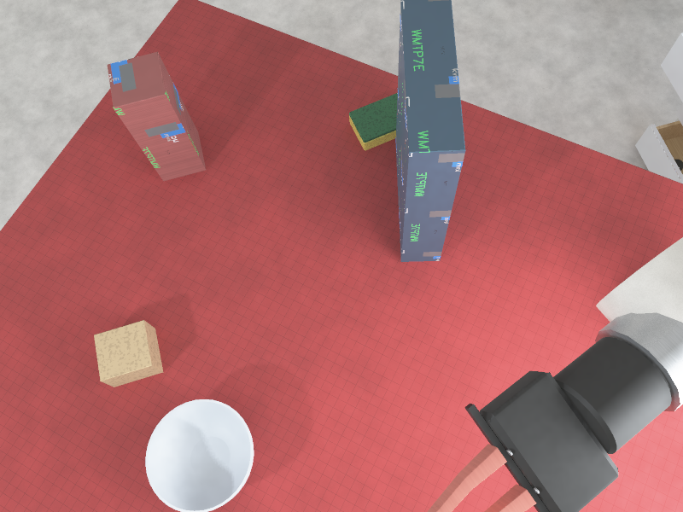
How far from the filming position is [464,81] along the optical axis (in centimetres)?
174.1

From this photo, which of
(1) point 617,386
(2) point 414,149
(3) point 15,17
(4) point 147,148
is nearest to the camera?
(1) point 617,386

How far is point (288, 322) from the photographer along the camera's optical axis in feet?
2.874

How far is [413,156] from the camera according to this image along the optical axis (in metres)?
0.624

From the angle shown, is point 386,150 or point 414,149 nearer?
point 414,149

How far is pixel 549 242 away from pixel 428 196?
28.3 centimetres

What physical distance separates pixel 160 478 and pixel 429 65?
1.955 feet

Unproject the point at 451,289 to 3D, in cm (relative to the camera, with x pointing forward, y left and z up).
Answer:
(87.9, -15.8, -4.9)

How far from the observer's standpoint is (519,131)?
969mm

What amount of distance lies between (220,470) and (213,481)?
1.6 centimetres

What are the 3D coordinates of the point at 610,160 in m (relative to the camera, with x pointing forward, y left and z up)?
(0.940, -0.413, 0.147)

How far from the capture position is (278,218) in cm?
93.9

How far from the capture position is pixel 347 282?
893 millimetres

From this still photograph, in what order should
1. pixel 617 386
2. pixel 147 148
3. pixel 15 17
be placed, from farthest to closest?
1. pixel 15 17
2. pixel 147 148
3. pixel 617 386

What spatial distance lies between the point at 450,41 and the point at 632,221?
43.0 centimetres

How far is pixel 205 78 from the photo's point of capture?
1.048 meters

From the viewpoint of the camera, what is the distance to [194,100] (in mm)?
1032

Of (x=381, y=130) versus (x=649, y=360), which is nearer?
(x=649, y=360)

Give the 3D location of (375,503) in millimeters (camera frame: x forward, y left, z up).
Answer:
(779, -43, -315)

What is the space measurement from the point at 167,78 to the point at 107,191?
23.4cm

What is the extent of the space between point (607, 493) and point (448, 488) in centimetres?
41.8

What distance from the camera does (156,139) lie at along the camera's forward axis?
876 mm

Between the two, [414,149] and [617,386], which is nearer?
[617,386]
